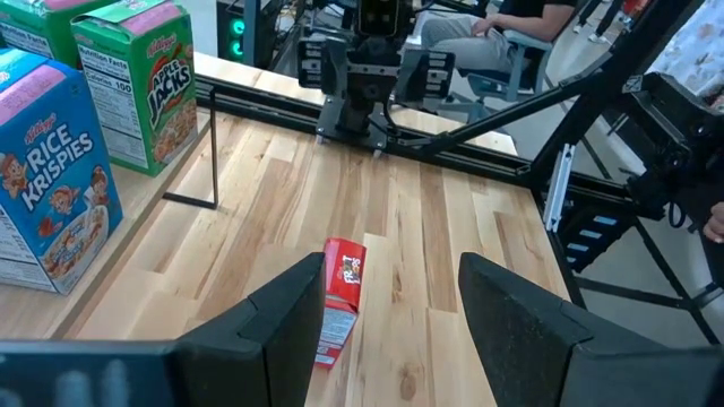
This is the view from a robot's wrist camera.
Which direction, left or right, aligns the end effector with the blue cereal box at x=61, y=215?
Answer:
That's left.
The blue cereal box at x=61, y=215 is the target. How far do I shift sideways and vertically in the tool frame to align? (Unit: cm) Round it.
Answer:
You'd move 18 centimetres left and 2 centimetres down.
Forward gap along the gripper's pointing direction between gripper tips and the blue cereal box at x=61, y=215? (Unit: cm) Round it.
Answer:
Close to 10 centimetres.
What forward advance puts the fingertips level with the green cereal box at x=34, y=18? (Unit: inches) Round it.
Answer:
6 inches in the pointing direction.
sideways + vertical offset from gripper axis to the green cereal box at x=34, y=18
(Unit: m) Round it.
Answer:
You'd move 0.22 metres left and 0.09 metres up.
